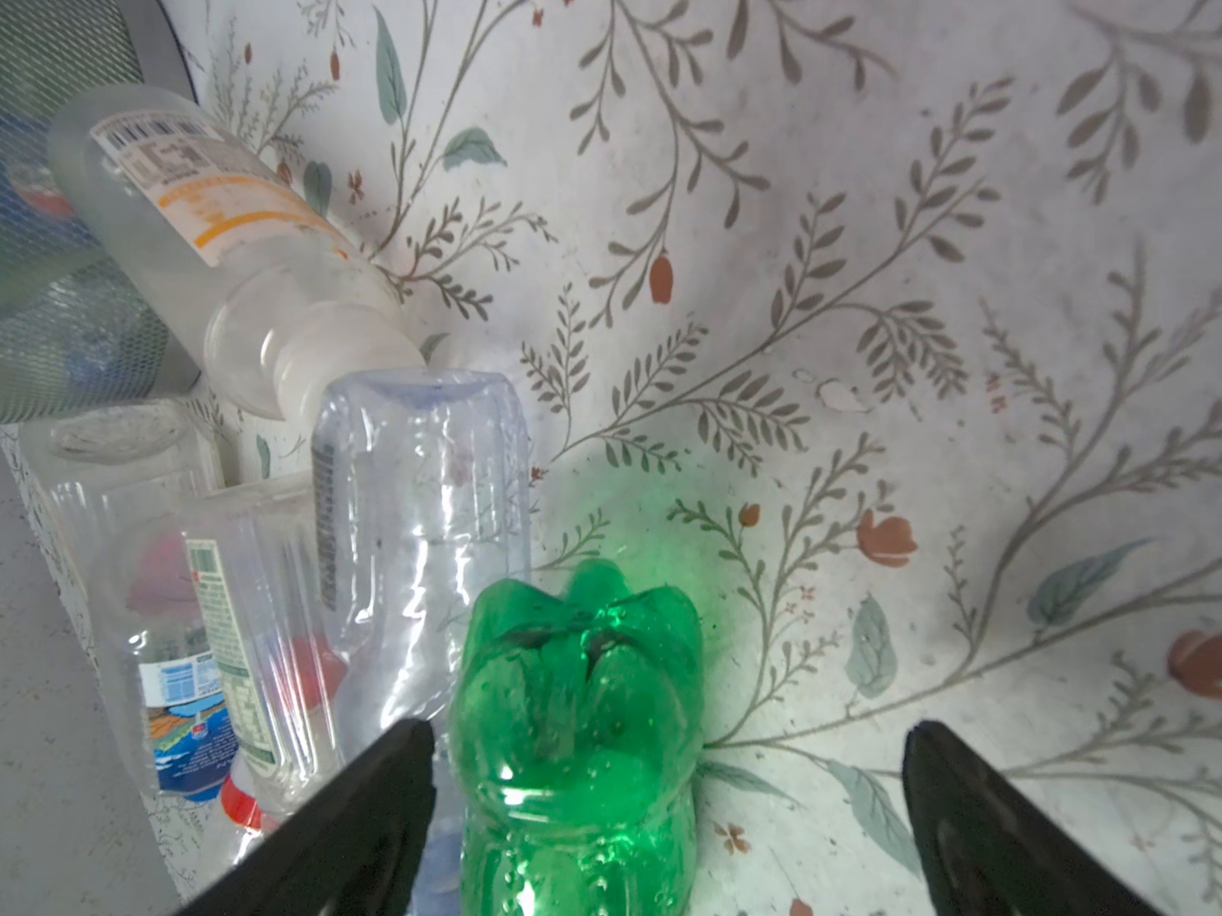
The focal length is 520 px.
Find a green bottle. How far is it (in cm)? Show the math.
Pixel: (576, 669)
Endpoints: (449, 746), (699, 746)
Span in the image = 699 - 449 = 250 px
Real span ≈ 5.3 cm
Distance from the camera = focal length × real span / span in the image = 520 × 5.3 / 250 = 11.0 cm
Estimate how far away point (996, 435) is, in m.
0.10
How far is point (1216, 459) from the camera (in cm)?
8.8
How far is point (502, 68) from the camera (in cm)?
14.8
